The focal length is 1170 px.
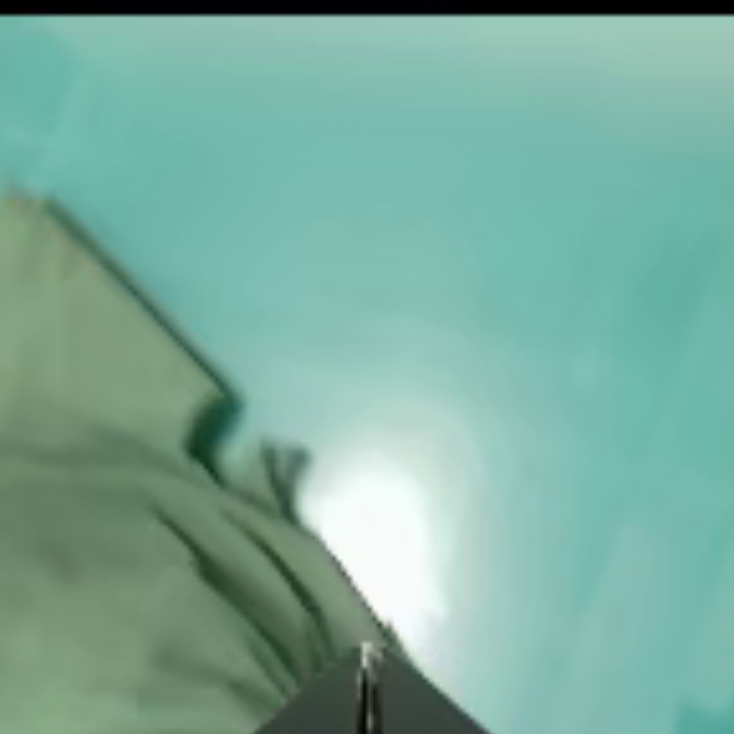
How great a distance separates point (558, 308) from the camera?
21.14 inches

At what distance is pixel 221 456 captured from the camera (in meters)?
0.559

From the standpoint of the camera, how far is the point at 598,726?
0.480 meters

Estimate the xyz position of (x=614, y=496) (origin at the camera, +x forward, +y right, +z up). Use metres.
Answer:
(0.504, 0.106, -0.056)

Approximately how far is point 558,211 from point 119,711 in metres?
0.307

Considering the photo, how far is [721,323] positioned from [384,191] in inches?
6.69

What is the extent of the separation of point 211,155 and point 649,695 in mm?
341

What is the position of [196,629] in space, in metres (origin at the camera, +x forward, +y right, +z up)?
(0.528, -0.079, -0.121)

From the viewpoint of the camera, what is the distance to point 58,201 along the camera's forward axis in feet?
2.068

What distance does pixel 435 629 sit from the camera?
20.03 inches

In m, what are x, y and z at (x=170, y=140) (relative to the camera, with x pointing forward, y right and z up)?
(0.621, -0.102, 0.117)

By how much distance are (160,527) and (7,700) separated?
0.112 meters

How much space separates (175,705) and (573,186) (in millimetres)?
300

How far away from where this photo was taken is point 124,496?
55.7 cm

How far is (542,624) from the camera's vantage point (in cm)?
49.7

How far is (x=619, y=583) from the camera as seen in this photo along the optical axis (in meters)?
0.493

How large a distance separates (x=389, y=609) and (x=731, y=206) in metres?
0.231

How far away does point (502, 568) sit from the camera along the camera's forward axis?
1.668ft
